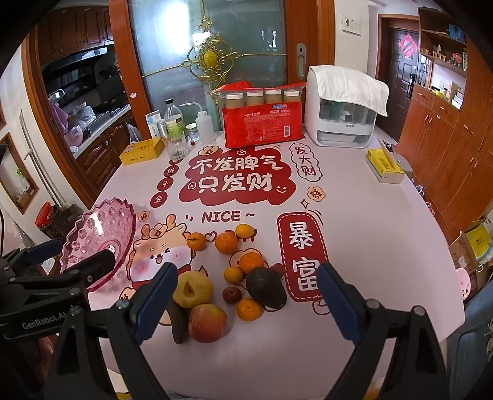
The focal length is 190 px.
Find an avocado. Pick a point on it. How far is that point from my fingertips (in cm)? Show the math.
Where the fingertips would meet: pixel (248, 263), depth ≈ 12.9 cm
Avocado: pixel (265, 286), depth ≈ 27.9 cm
Forward = object depth - fingertip depth = 27.9 - 12.9 = 15.0 cm
Right of the fingertips ≈ 2.7 cm
Down from the fingertips ≈ 8.1 cm
Total distance = sqrt(forward^2 + right^2 + down^2) = sqrt(15.0^2 + 2.7^2 + 8.1^2) = 17.3 cm
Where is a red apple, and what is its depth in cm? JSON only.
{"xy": [207, 323], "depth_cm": 23.5}
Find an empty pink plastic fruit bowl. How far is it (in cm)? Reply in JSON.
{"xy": [99, 234], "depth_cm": 41.1}
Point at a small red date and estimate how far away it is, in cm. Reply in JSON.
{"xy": [232, 294], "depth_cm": 29.8}
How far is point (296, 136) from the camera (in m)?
0.646
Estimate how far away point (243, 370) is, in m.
0.229
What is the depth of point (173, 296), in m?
0.281
